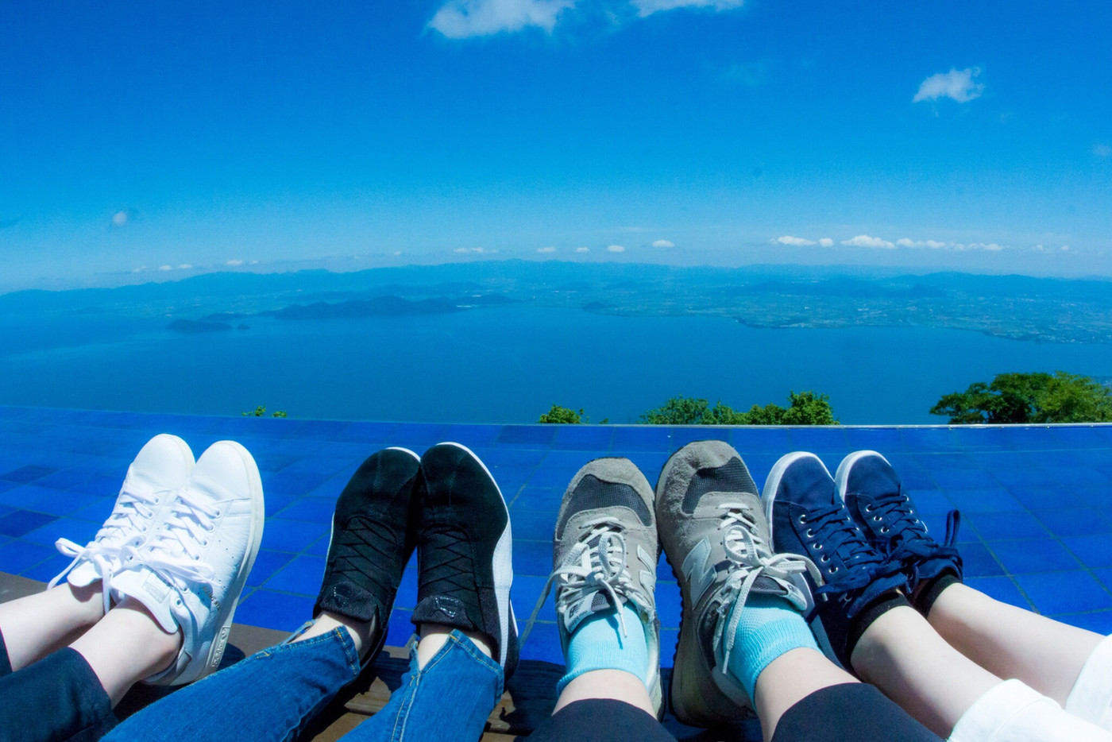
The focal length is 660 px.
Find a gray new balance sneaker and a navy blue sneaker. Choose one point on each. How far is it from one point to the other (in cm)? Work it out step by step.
Gray new balance sneaker: at (716, 572), depth: about 53.3 cm
Navy blue sneaker: at (830, 552), depth: about 57.7 cm
Difference in the image plane: about 11.0 cm
Depth difference = 57.7 - 53.3 = 4.4 cm
Distance = sqrt(difference in the image plane^2 + depth difference^2) = sqrt(11.0^2 + 4.4^2) = 11.8 cm
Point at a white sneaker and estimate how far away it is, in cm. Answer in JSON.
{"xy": [202, 558], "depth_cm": 57.9}
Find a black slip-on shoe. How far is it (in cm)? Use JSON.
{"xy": [465, 550], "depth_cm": 61.3}
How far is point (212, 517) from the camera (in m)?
0.61
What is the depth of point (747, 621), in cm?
48.7
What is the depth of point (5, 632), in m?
0.48
